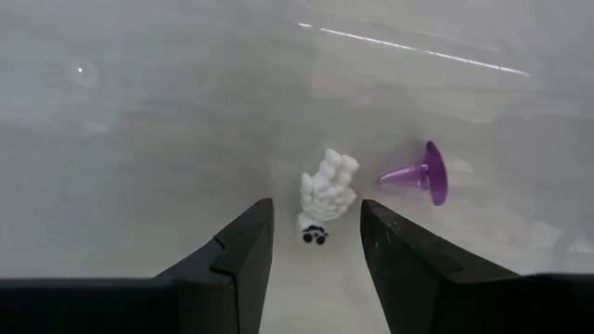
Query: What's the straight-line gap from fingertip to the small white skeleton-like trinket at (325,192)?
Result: About 1.6 cm from the small white skeleton-like trinket at (325,192).
